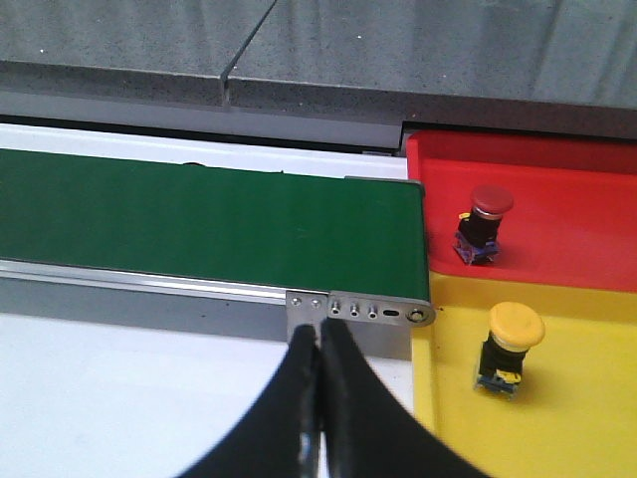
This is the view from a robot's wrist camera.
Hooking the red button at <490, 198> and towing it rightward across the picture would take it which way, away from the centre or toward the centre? away from the centre
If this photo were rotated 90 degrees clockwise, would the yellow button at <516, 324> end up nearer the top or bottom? bottom
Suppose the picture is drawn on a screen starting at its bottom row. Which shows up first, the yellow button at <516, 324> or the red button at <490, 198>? the yellow button
